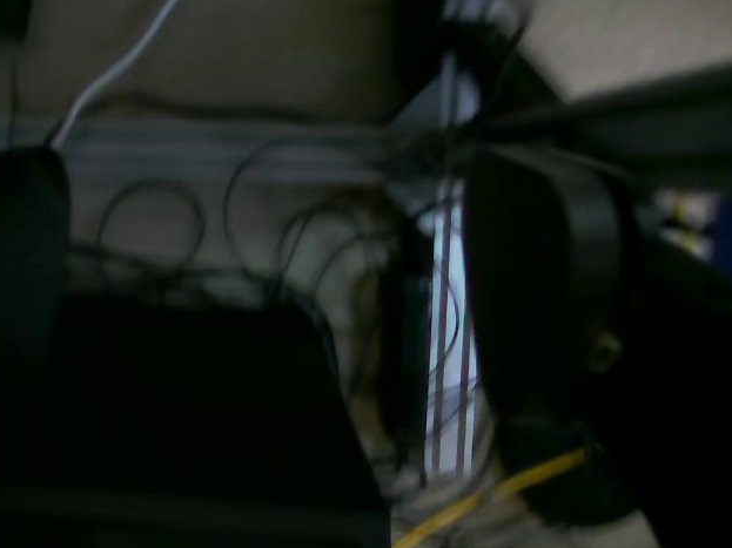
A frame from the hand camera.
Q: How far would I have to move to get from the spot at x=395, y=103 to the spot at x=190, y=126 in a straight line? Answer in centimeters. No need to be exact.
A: 26
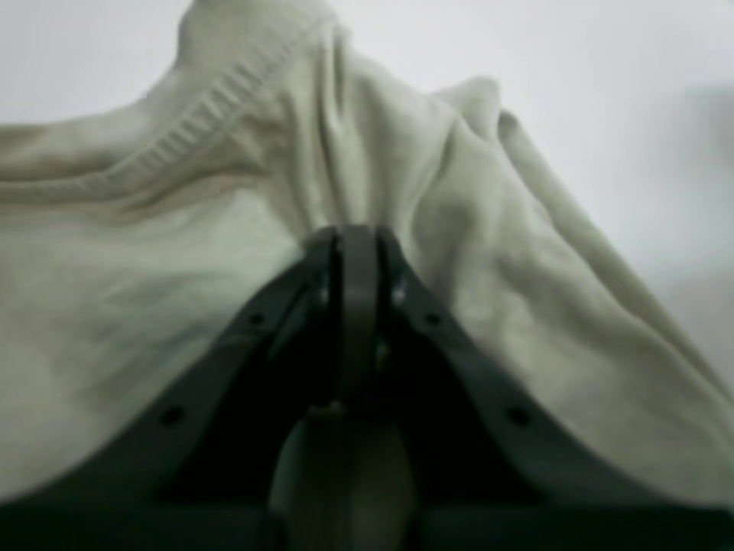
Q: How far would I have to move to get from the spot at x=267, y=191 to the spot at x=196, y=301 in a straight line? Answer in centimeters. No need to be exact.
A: 4
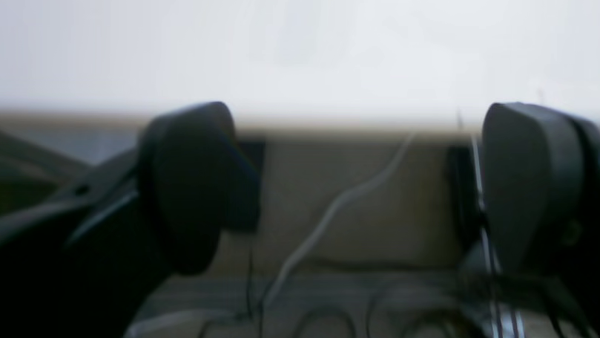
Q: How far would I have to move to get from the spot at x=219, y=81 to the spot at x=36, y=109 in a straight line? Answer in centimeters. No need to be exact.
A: 9
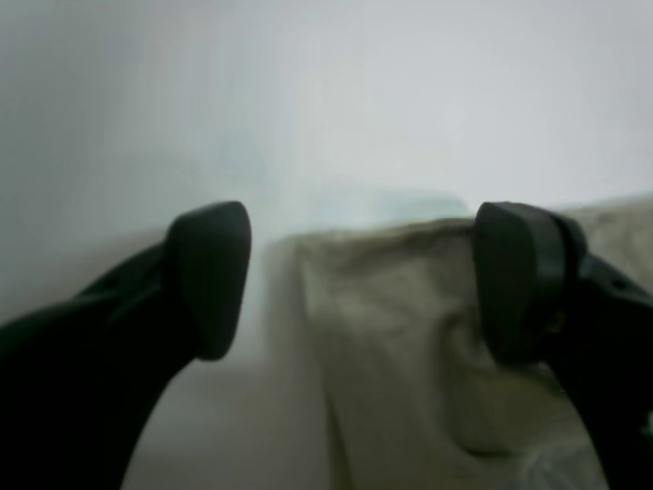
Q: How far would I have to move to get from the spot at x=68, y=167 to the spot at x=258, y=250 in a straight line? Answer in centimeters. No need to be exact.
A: 9
